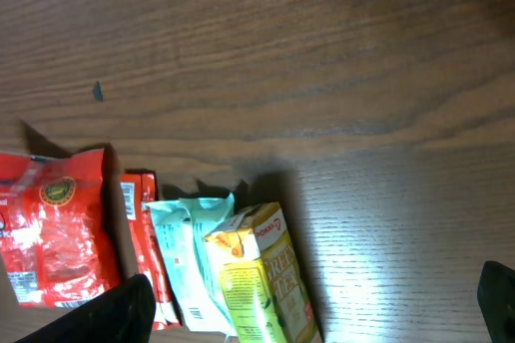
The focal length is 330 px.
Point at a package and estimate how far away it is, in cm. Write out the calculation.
Position in the image: (56, 249)
Edge pixels: (43, 157), (62, 306)
Span in pixels = sqrt((62 - 43)^2 + (306 - 157)^2) = 150 px
Actual span: about 13.7 cm
Distance = focal length * actual span / span in pixels = 330 * 13.7 / 150 = 30.1 cm
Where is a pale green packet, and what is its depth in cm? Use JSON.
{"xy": [181, 214], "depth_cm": 25.7}
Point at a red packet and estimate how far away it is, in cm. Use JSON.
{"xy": [136, 183], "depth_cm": 28.1}
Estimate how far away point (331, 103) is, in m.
0.227
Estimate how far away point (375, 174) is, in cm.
23.0
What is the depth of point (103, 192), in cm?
29.9
